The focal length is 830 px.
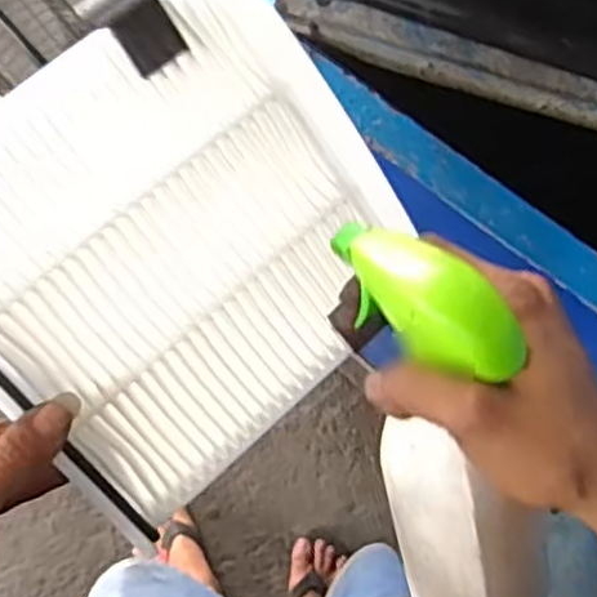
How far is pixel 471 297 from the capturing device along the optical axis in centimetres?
33.9

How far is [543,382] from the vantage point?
0.342m

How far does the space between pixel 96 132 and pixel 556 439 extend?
24.3cm

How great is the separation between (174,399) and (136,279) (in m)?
0.067

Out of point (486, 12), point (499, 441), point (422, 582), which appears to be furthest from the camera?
point (486, 12)

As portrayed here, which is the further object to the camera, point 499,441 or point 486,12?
point 486,12

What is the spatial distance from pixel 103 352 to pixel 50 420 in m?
0.042

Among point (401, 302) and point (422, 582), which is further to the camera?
point (422, 582)

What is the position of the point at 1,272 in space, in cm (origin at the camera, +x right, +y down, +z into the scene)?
(-13.8, -1.3, 38.6)

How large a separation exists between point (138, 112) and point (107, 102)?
0.015 metres

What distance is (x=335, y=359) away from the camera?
46.6 cm

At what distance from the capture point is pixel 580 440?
344mm

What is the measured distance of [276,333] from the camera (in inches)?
17.79

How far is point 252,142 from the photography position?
416 millimetres

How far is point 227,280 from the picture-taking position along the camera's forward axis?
0.434 m

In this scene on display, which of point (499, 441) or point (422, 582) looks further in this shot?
point (422, 582)

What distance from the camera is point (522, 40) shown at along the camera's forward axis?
2.213ft

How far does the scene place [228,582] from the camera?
1.449 meters

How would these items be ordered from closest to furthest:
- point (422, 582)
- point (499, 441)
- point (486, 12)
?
point (499, 441) → point (422, 582) → point (486, 12)

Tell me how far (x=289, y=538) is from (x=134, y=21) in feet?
3.971

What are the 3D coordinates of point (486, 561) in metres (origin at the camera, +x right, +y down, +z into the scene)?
(0.087, 0.120, 0.405)

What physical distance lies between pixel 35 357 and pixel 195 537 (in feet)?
3.651

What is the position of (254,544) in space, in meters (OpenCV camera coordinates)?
(-0.074, 0.409, 1.463)
